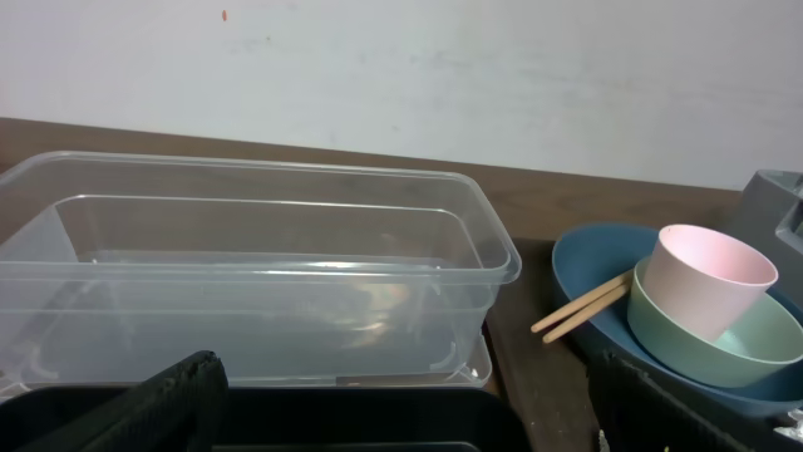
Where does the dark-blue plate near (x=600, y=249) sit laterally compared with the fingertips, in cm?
Right 19.5 centimeters

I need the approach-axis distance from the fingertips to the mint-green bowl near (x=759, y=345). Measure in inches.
Approximately 6.9 inches

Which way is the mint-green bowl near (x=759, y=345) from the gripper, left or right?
Right

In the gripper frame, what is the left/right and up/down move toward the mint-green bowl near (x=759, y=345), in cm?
Right 28.1 centimeters; down 15.2 centimeters

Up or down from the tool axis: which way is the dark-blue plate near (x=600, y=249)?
Down

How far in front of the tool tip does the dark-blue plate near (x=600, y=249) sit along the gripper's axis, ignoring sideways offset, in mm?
Approximately 283 millimeters

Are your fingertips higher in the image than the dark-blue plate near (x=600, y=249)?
No

